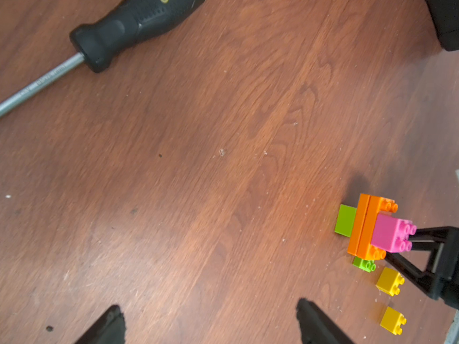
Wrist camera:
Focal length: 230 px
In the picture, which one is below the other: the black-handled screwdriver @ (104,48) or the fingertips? the fingertips
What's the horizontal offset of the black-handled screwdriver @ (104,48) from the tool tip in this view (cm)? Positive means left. 5.9
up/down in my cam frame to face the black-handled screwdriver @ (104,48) up
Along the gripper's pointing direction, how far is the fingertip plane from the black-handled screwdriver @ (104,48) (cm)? 7.5
